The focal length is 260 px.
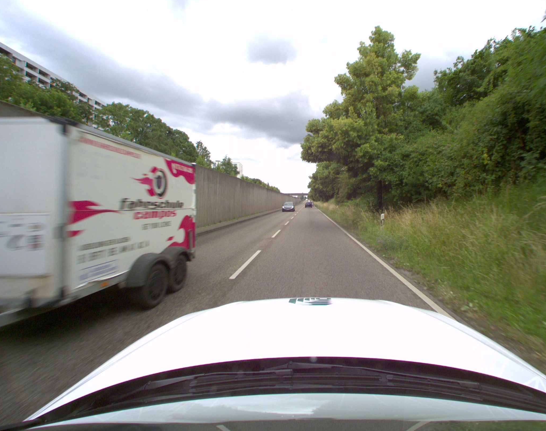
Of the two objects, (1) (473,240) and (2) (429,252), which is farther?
(2) (429,252)

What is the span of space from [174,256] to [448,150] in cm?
936

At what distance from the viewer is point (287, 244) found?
925 cm

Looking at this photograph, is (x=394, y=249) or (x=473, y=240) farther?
(x=394, y=249)

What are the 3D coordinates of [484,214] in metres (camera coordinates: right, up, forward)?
(5.08, 0.01, 5.58)

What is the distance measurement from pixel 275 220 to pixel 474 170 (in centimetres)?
1479

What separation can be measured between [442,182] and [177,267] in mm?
8980

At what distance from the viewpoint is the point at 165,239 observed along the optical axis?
15.8ft

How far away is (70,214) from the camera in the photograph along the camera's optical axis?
3799 millimetres

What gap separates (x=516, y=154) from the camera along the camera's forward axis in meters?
7.12

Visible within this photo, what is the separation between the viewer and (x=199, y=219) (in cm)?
626

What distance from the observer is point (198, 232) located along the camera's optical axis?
6.19m

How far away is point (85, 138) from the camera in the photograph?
3.75 metres

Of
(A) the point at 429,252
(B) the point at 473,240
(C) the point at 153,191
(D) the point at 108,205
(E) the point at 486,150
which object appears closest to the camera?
(D) the point at 108,205

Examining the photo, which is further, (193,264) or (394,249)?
(394,249)

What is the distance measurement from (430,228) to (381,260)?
1.59 m

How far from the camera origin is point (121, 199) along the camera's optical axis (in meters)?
3.76

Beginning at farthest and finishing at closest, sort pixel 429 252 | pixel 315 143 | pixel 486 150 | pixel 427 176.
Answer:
pixel 315 143 > pixel 427 176 > pixel 486 150 > pixel 429 252

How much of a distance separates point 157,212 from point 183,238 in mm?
1055

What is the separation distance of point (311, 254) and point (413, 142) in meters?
9.33

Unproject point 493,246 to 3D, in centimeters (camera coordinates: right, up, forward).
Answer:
(414, -59, 438)

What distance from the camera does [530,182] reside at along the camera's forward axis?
6.01 m

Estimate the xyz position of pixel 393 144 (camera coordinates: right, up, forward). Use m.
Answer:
(5.95, 3.41, 11.87)
